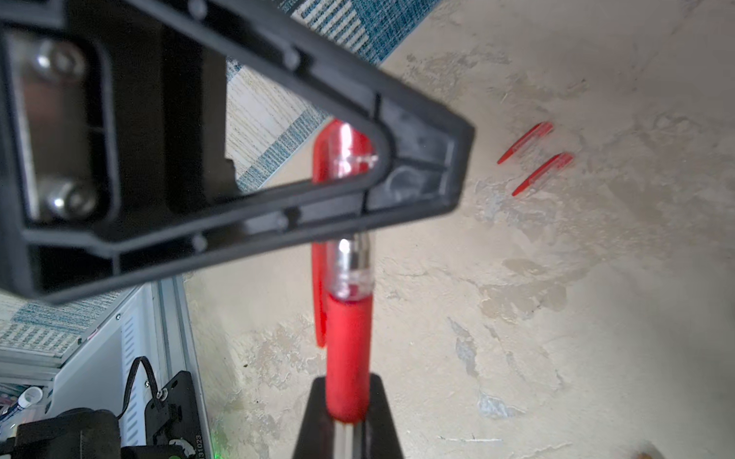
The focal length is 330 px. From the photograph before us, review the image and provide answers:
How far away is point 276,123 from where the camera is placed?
49.6 cm

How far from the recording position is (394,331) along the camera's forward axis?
11.47 inches

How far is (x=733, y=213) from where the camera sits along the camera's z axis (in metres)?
0.221

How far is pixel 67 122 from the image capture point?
0.051m

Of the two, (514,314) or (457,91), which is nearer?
(514,314)

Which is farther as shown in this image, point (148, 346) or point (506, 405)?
point (148, 346)

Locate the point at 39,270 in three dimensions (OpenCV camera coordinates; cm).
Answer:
(-5.8, 0.7, 5.4)

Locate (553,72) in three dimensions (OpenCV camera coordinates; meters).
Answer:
(0.175, -0.141, 0.318)

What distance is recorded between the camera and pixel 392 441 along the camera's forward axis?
7.3cm

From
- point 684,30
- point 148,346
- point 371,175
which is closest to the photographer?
point 371,175

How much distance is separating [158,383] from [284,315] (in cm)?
20.1

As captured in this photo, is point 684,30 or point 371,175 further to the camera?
point 684,30

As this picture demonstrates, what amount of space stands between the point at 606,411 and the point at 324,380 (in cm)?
20.7

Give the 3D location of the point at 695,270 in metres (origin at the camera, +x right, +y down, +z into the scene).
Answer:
(0.201, 0.023, 0.219)

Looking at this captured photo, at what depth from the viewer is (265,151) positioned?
0.515m

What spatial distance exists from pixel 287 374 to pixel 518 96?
0.339 m

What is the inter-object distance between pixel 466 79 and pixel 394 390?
30.3 centimetres

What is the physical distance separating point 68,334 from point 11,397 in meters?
0.110

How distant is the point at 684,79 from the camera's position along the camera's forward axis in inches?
10.37

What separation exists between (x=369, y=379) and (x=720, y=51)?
0.354 metres

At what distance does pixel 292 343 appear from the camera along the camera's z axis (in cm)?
33.6

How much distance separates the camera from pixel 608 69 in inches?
11.59

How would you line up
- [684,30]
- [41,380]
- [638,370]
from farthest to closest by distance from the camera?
[41,380] > [684,30] > [638,370]
